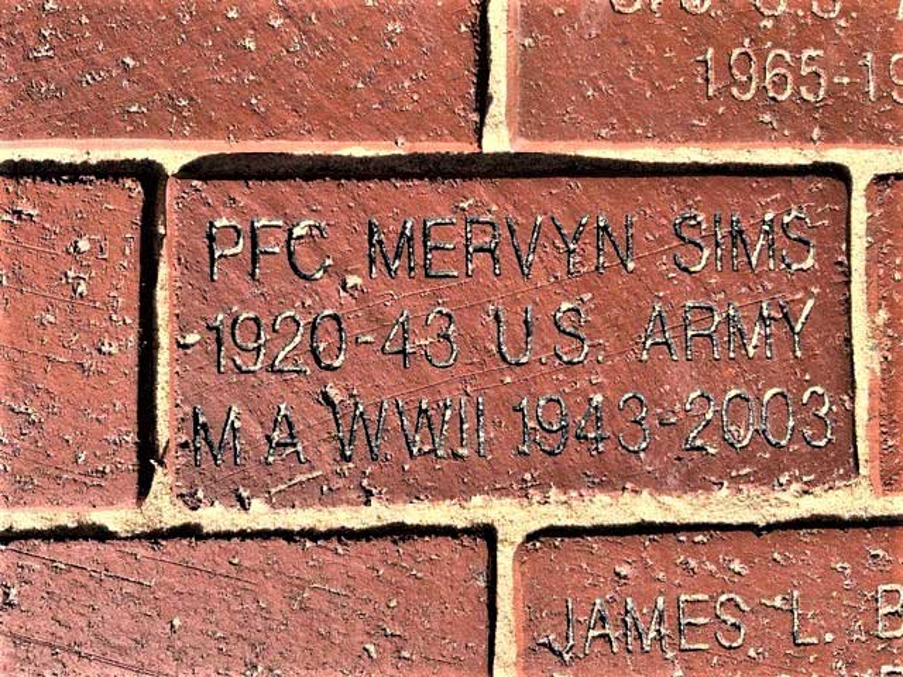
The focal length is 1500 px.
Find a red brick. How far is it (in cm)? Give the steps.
Position in the image: (479, 340)
Opposite edges: (174, 346), (845, 334)
Size in pixels = √((845 − 174)² + (346 − 334)²) = 671 px
Real size ≈ 19.7 cm
Distance = focal length × real size ÷ size in pixels = 1500 × 19.7 ÷ 671 = 44.0 cm
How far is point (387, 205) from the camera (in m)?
0.436
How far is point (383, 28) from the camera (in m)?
0.435
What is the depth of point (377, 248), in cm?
43.6
